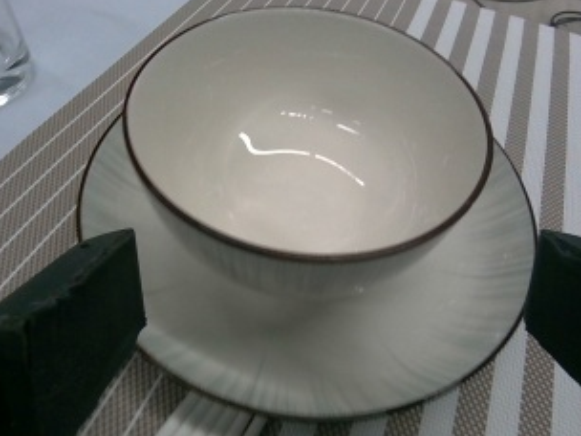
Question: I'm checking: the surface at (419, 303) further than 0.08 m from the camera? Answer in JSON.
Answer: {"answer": true}

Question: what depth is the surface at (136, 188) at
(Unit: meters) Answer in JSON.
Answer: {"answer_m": 0.179}

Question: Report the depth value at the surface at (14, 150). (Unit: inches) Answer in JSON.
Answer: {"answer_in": 8.2}

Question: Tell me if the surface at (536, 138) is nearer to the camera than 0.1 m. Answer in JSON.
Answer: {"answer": false}

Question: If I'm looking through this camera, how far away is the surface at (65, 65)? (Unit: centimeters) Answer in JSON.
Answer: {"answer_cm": 24.8}

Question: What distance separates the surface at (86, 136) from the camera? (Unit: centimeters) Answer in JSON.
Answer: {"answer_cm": 21.7}

